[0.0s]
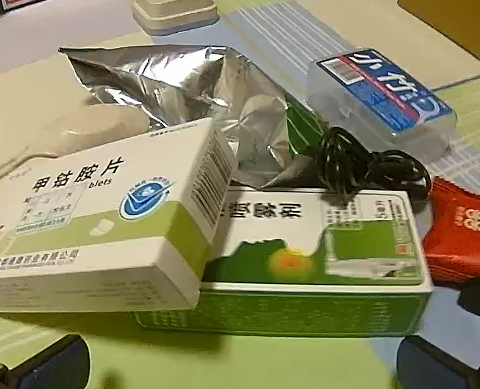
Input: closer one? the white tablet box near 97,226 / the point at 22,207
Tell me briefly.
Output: The white tablet box near 97,226 is nearer the lens.
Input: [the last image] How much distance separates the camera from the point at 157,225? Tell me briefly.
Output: It's about 147 millimetres away.
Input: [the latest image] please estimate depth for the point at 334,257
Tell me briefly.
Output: The camera is 173 millimetres from the point at 334,257.
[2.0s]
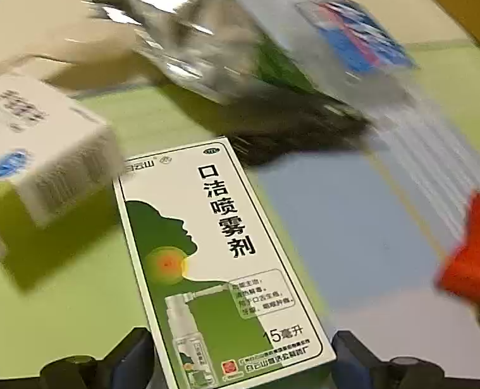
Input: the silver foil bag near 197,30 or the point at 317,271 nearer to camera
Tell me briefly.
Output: It's the point at 317,271.
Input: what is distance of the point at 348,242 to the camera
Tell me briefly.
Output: That's 222 millimetres.
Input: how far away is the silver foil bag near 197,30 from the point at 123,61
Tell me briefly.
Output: About 59 millimetres apart.
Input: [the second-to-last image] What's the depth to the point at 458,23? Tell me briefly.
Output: Roughly 362 millimetres.
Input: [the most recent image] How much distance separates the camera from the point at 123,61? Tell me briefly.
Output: Looks like 287 millimetres.
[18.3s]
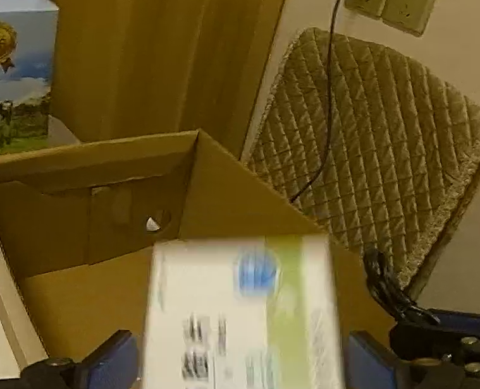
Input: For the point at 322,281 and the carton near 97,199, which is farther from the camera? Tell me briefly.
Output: The carton near 97,199 is more distant.
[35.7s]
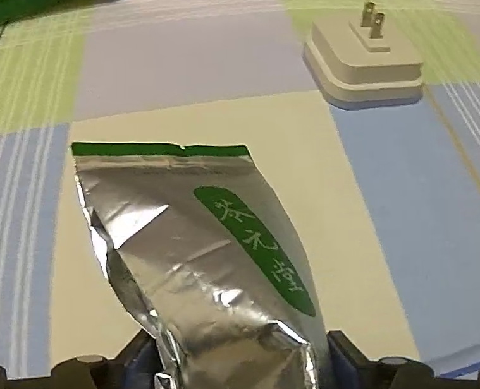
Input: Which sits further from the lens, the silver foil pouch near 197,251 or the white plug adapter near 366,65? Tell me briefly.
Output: That's the white plug adapter.
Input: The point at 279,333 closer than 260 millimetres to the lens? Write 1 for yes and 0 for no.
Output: 1
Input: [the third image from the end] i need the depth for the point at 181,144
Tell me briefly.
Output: Estimated at 253 millimetres.
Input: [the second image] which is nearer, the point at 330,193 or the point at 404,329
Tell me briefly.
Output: The nearer one is the point at 404,329.
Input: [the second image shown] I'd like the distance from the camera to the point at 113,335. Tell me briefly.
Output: Roughly 184 millimetres.
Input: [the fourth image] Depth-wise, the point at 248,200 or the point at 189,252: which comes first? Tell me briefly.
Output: The point at 189,252, I think.
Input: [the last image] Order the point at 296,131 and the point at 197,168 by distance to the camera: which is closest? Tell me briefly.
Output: The point at 197,168 is closest.
